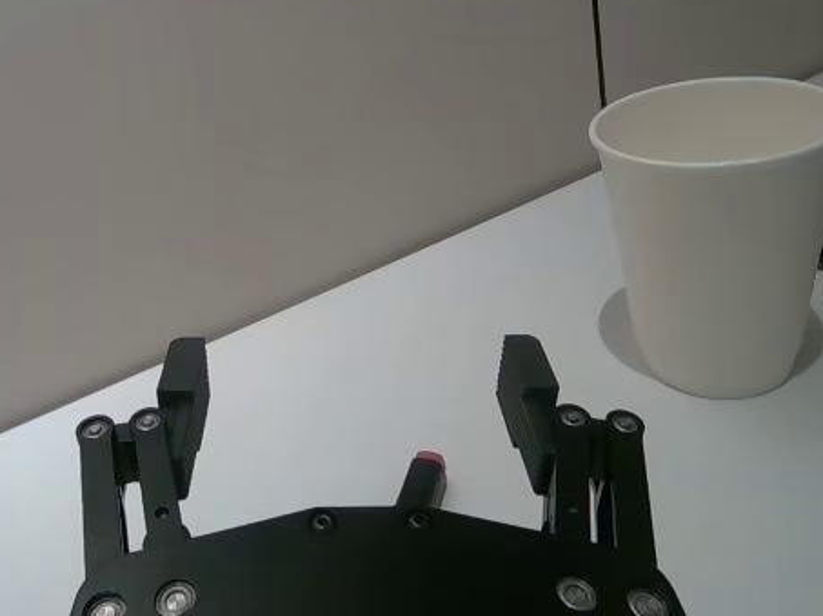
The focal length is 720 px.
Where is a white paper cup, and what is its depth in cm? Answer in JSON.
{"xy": [720, 168], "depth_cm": 23.1}
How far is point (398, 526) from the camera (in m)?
0.112
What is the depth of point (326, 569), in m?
0.105
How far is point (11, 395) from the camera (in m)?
0.392
